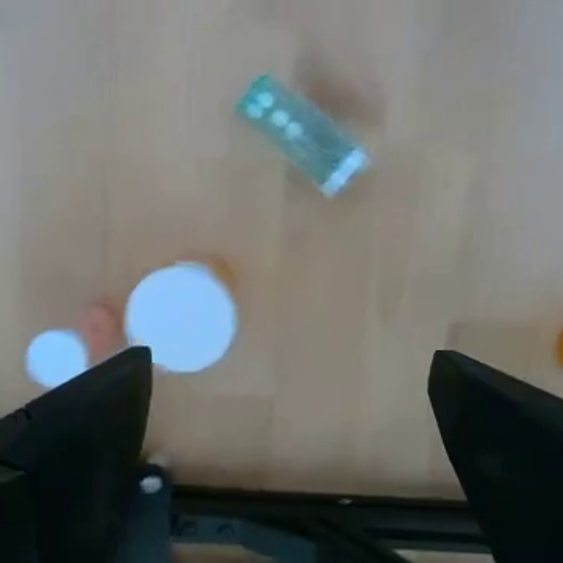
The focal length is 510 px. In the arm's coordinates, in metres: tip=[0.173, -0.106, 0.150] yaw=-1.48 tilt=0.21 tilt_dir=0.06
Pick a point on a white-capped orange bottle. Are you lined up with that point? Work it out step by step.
White-capped orange bottle: at (183, 318)
Spot straight below the gripper: (265, 281)
Gap right in the picture ≈ -0.036 m
Gap up in the picture ≈ -0.007 m
Picture right, in the arm's axes = (cos(yaw), sin(yaw)) = (cos(-1.48), sin(-1.48)) = (0.091, -0.996)
Picture up, in the arm's axes = (-sin(yaw), cos(yaw)) = (0.996, 0.091)
Move = gap right · picture right + gap up · picture up = -0.036 · (0.091, -0.996) + (-0.007) · (0.996, 0.091) = (-0.010, 0.035) m
Goal = tip + move = (0.173, -0.106) + (-0.010, 0.035) = (0.163, -0.071) m
Length of the move = √((-0.010)² + 0.035²) = 0.036 m
Lined up (within 0.02 m)? 0.036 ≥ 0.02, so no
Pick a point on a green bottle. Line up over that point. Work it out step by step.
Green bottle: at (301, 133)
Spot straight below the gripper: (265, 281)
Gap right in the picture ≈ 0.017 m
Gap up in the picture ≈ 0.074 m
Picture right, in the arm's axes = (cos(yaw), sin(yaw)) = (cos(-1.48), sin(-1.48)) = (0.091, -0.996)
Picture up, in the arm's axes = (-sin(yaw), cos(yaw)) = (0.996, 0.091)
Move = gap right · picture right + gap up · picture up = 0.017 · (0.091, -0.996) + 0.074 · (0.996, 0.091) = (0.075, -0.010) m
Goal = tip + move = (0.173, -0.106) + (0.075, -0.010) = (0.248, -0.116) m
Length of the move = √(0.075² + (-0.010)²) = 0.076 m
Lined up before the move (within 0.02 m)? 0.076 ≥ 0.02, so no
